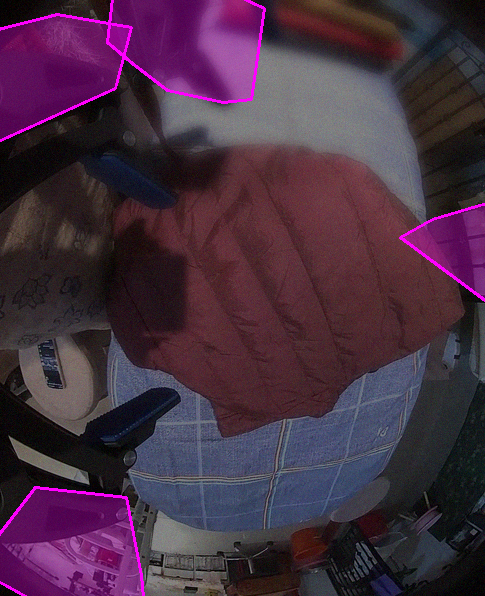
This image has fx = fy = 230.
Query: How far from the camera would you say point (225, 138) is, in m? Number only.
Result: 0.370
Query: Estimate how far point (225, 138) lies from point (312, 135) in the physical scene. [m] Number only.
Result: 0.193
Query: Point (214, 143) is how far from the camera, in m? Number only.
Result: 0.368
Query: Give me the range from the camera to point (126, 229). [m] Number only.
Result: 0.357
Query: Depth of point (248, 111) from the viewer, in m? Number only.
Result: 0.368
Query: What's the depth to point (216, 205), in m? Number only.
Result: 0.322
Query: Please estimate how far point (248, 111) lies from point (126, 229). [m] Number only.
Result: 0.350
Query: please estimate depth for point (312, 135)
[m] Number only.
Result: 0.393
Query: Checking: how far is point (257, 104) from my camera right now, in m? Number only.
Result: 0.369
